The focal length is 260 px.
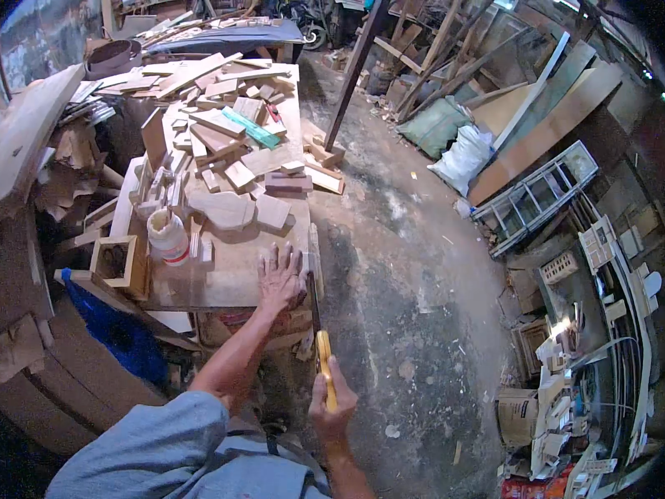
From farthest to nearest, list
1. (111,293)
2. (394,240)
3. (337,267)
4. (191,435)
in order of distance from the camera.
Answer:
(394,240)
(337,267)
(111,293)
(191,435)

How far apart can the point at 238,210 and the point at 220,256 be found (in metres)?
0.116

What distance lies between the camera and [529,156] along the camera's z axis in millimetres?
1712

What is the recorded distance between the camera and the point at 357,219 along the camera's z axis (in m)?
1.852

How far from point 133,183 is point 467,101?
2893mm

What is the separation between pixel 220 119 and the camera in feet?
2.113

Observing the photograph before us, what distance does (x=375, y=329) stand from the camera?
59.83 inches

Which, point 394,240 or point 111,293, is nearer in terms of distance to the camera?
point 111,293

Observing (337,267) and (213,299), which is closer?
(213,299)

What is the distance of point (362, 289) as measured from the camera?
1.644 meters

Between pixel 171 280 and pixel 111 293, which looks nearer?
pixel 111 293

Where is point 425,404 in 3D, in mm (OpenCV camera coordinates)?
(615, 996, 1354)

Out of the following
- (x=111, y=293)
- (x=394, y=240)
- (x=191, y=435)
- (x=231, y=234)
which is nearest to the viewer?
(x=191, y=435)

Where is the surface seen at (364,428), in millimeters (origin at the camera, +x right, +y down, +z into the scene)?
(203, 1071, 1251)

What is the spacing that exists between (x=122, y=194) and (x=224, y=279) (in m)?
0.332

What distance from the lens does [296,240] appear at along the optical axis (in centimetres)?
60.8

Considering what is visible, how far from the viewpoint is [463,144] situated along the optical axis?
81.61 inches

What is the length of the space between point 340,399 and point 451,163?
7.588ft

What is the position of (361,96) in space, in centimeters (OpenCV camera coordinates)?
(36.5, -184.7, 268.9)

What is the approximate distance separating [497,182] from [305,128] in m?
1.818

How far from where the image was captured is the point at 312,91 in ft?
7.663

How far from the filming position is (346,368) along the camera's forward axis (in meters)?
1.385

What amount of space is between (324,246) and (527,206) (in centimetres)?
180.9
